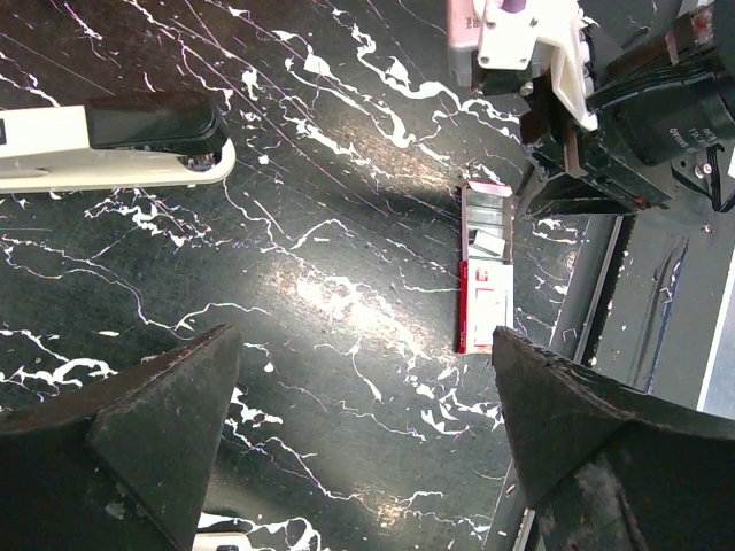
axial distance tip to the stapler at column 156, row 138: 12 centimetres
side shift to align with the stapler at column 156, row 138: 11 centimetres left
